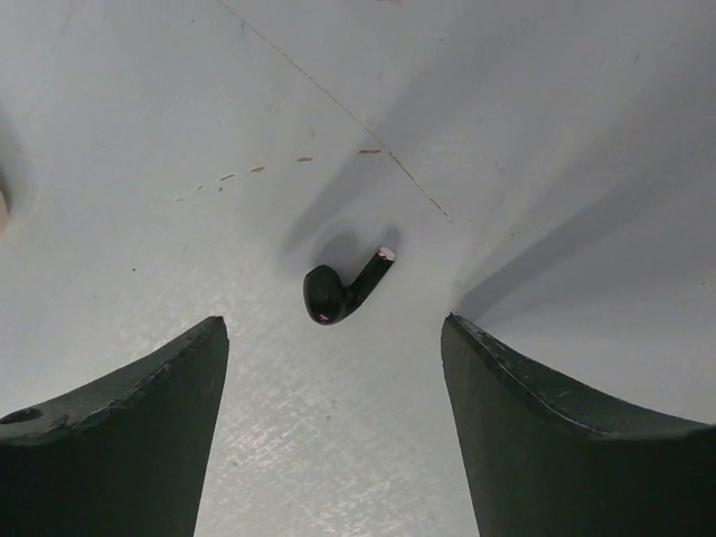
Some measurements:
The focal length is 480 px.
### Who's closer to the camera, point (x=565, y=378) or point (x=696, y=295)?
point (x=565, y=378)

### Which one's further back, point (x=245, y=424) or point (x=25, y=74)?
point (x=245, y=424)

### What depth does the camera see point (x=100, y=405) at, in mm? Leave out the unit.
78

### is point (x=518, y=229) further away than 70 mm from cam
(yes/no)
Yes.

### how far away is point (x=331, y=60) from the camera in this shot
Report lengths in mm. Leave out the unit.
127

